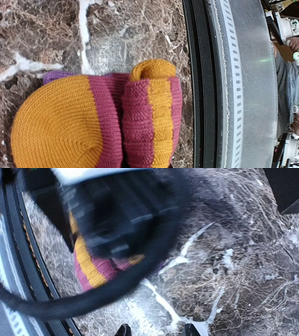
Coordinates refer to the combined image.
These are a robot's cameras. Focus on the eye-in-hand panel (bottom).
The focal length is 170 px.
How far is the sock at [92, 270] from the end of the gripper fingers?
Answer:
8.1 cm.
